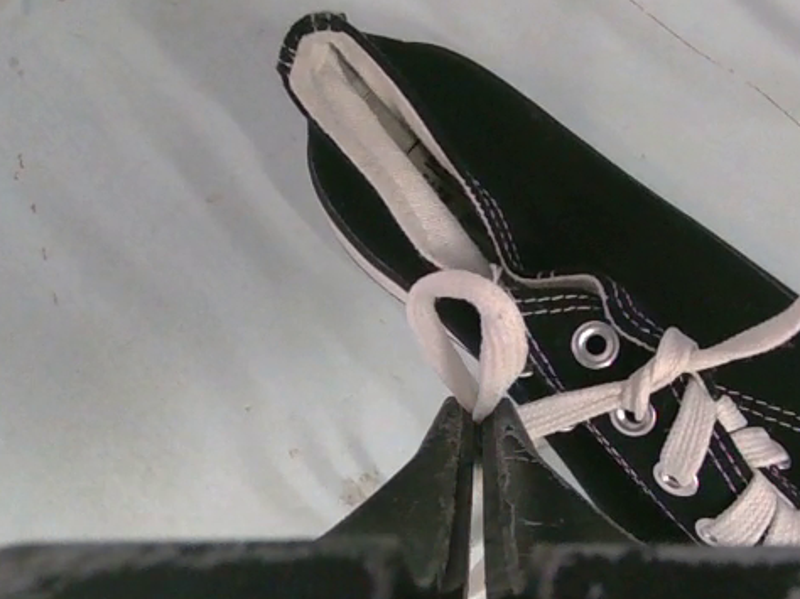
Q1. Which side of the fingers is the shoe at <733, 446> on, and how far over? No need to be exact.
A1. Right by 0.05m.

